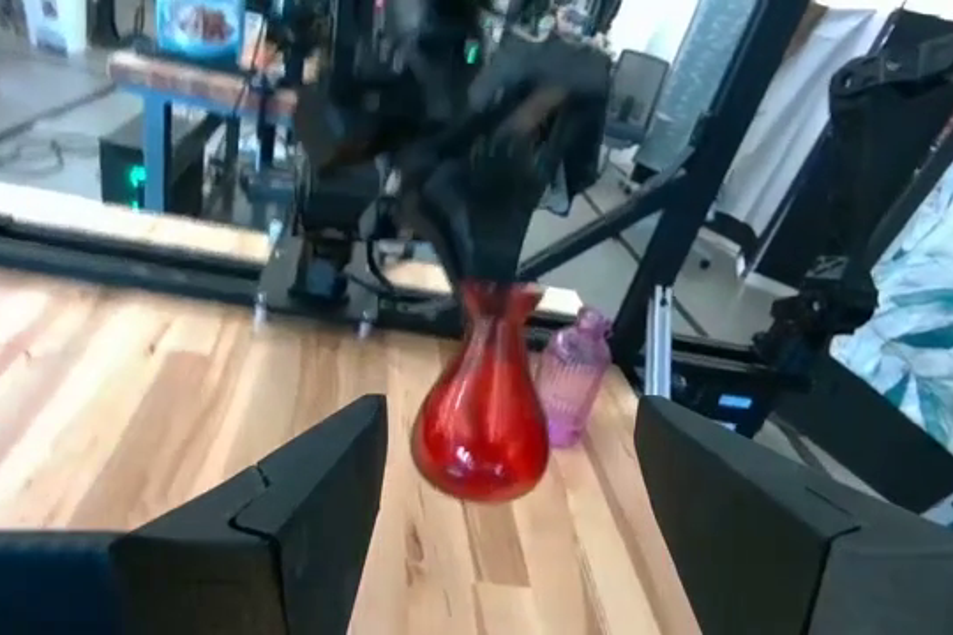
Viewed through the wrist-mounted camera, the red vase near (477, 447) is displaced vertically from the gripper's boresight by 3.4 in down.
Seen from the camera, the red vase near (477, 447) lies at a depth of 10.2 in.
